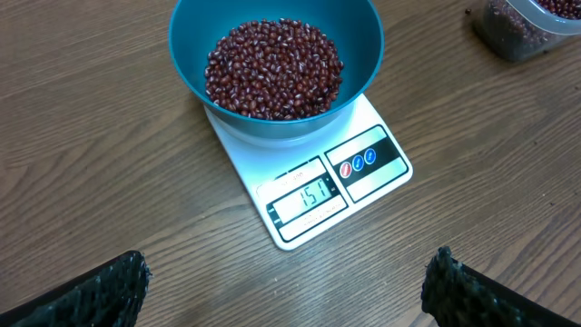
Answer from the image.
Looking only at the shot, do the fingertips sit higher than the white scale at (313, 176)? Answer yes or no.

no

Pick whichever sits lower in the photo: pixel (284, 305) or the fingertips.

pixel (284, 305)

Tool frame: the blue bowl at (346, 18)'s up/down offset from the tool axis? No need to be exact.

7 cm up

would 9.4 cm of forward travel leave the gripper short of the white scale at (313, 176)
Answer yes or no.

yes

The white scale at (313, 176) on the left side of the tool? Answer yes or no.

no

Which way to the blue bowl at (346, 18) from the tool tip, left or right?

right

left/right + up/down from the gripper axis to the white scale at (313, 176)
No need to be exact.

2 cm right and 6 cm down

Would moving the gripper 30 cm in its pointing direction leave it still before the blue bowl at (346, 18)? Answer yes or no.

no

